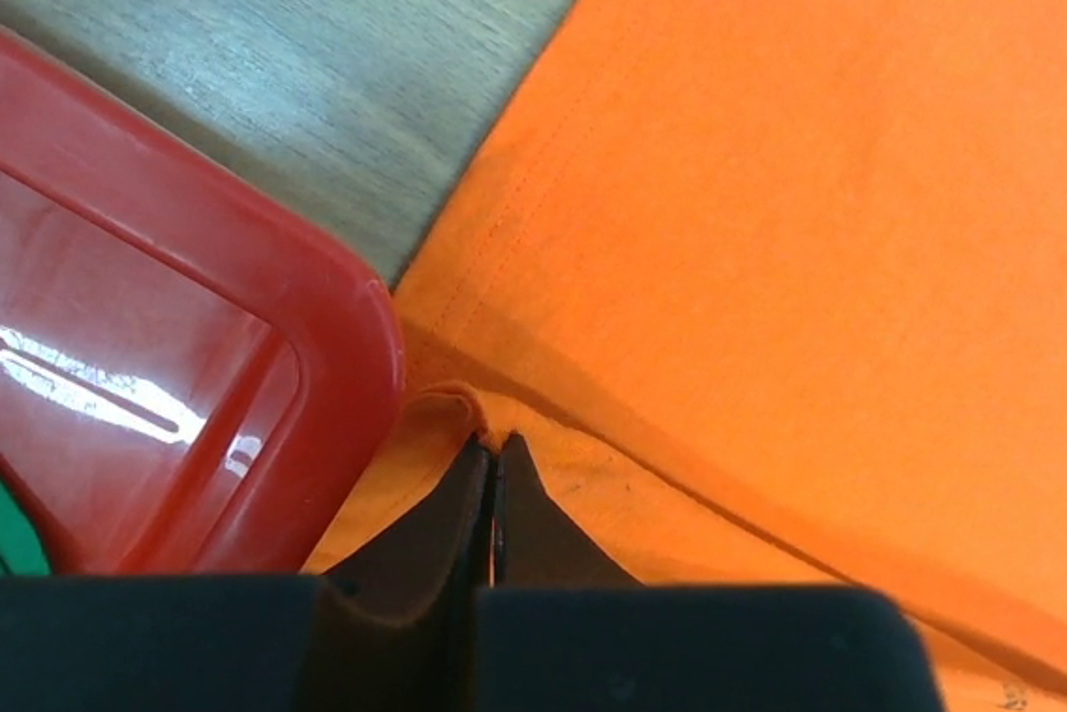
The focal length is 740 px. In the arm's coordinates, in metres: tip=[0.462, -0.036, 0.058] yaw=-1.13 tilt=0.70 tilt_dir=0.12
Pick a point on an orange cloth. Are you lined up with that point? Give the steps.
Orange cloth: pixel (774, 256)
Where the gripper would land, going straight down: (465, 404)
Gap right in the image ~ 0.086 m
Gap up in the image ~ 0.035 m
Image right, in the arm's axes = (cos(yaw), sin(yaw)) = (cos(-1.13), sin(-1.13)) = (0.427, -0.904)
Image up, in the arm's axes = (-sin(yaw), cos(yaw)) = (0.904, 0.427)
Move = gap right * image right + gap up * image up = 0.086 * (0.427, -0.904) + 0.035 * (0.904, 0.427) = (0.068, -0.063) m
Goal = tip + move = (0.462, -0.036) + (0.068, -0.063) = (0.530, -0.099) m
Length of the move = sqrt(0.068**2 + (-0.063)**2) = 0.093 m
Lined up (within 0.02 m)? 0.093 >= 0.02, so no
